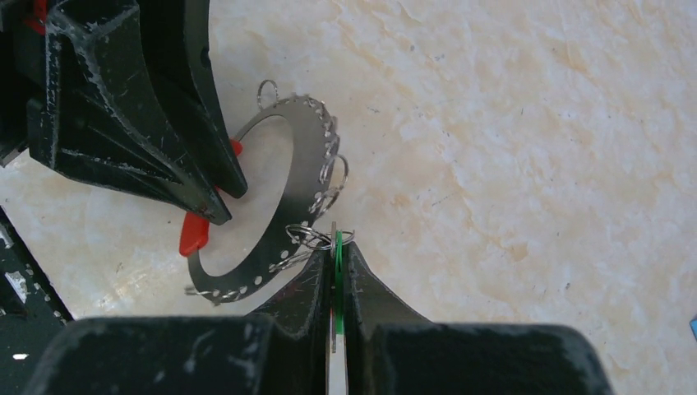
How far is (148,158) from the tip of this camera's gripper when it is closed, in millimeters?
91

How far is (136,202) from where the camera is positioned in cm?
21.2

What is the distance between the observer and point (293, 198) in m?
0.17

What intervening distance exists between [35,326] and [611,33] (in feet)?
1.79

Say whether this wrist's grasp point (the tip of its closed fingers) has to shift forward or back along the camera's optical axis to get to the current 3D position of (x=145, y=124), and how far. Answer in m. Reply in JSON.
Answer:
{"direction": "back", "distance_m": 0.019}

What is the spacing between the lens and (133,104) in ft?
0.40

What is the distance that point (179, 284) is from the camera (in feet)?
0.70

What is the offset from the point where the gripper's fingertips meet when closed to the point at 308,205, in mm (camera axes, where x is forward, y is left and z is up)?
(15, 14, 18)

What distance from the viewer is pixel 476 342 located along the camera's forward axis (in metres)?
0.03

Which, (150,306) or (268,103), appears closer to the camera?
(150,306)

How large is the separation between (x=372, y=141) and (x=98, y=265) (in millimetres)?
192

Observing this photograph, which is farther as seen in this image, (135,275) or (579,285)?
(579,285)

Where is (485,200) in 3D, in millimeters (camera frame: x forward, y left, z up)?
(290, -112, 0)

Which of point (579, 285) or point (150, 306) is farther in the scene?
point (579, 285)

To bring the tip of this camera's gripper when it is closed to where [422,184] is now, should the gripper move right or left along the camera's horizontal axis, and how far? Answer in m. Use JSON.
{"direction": "right", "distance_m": 0.061}

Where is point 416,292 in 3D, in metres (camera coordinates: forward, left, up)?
(0.258, -0.049, -0.067)

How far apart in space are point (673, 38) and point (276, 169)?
0.49 m

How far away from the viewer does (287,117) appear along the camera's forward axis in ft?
0.81

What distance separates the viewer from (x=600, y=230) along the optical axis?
0.32 m

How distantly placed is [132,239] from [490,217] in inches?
10.08

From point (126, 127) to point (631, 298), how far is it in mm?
409

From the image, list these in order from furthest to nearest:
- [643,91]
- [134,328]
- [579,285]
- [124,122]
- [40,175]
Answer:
1. [643,91]
2. [579,285]
3. [40,175]
4. [124,122]
5. [134,328]

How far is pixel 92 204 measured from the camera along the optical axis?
0.20 m

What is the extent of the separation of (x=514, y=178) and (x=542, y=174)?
32 millimetres

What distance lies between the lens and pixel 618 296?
1.043ft

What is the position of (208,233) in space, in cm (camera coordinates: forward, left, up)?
(22.2, 8.8, -2.1)

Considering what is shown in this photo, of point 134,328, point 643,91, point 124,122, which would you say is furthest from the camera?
point 643,91
